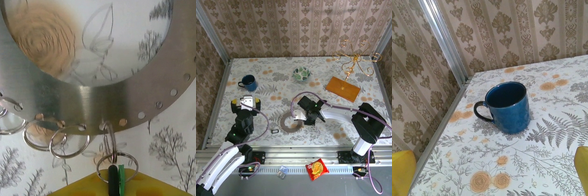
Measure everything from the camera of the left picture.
Q1. Is the holed metal disc at pixel column 79, row 104 located on the left relative to the gripper in this image?
A1. yes

Q2. Along the gripper's pointing direction, would the holed metal disc at pixel column 79, row 104 lie beyond a 5.3 cm advance?
A2. no

Q3. How much up or down, in tool terms, separates the jaws' aim from the holed metal disc at pixel column 79, row 104? Roughly is fine.
A3. 3 cm up in the tool frame.

Q4. Estimate the camera's range to the keys at pixel column 120, row 193. Roughly is fine.
A4. Depth: 7 cm.

